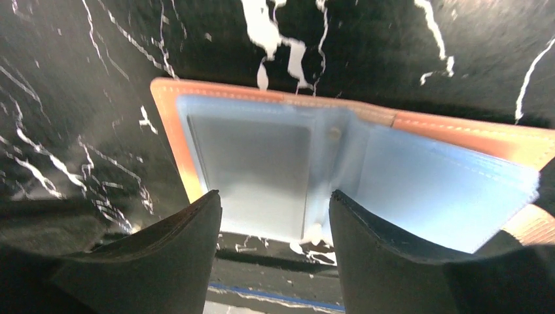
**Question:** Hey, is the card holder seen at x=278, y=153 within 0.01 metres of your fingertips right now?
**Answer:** no

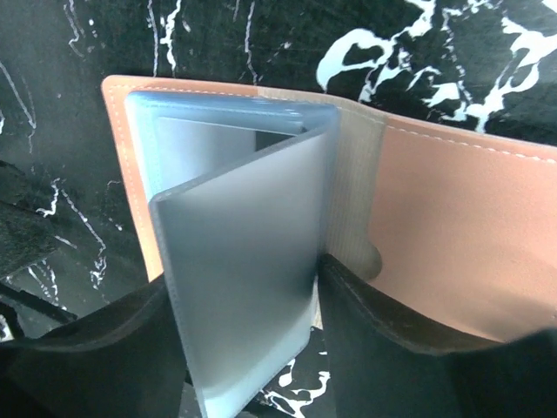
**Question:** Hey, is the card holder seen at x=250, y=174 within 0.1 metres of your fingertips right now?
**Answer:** yes

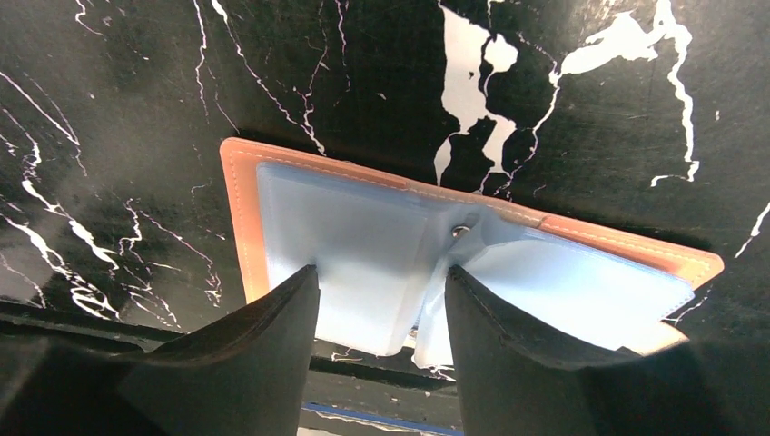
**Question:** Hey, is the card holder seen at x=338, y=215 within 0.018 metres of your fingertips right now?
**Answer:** no

